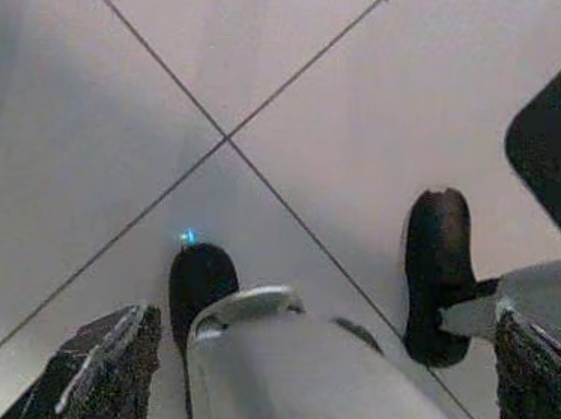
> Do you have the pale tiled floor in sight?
yep
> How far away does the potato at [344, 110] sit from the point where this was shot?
no potato in this image
